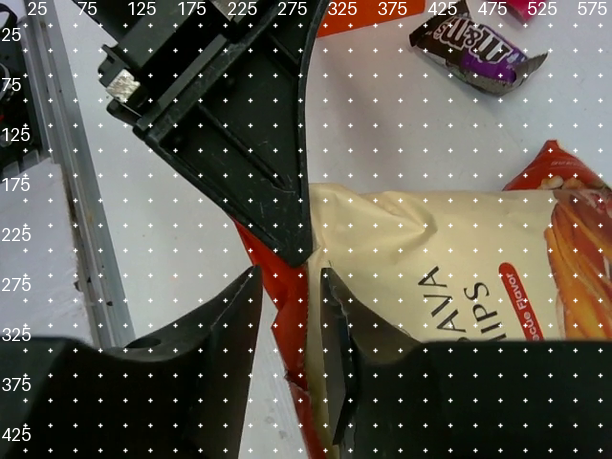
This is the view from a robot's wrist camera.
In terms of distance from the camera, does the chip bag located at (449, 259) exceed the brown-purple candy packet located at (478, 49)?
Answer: Nope
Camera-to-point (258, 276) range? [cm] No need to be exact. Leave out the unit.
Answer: 14
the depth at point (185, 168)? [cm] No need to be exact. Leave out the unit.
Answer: 14
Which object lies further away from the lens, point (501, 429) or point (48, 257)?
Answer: point (48, 257)
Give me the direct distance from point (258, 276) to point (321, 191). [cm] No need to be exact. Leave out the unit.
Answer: 6
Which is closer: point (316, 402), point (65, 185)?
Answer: point (316, 402)
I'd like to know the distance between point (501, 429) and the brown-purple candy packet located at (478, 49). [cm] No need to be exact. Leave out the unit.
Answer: 34
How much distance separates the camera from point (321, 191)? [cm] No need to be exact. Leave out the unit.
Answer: 17
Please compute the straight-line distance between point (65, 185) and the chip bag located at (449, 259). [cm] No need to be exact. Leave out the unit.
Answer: 43
